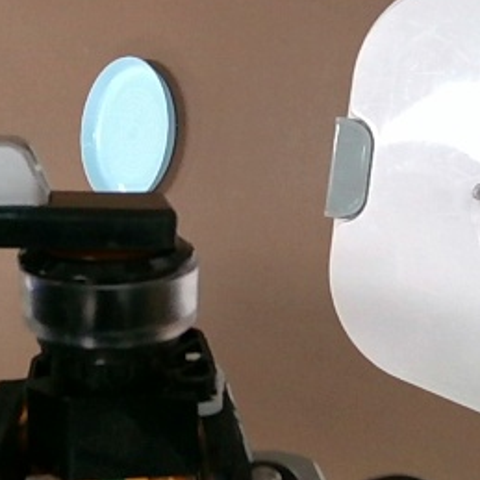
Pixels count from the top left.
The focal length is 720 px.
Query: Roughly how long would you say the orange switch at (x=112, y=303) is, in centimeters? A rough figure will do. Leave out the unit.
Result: 3
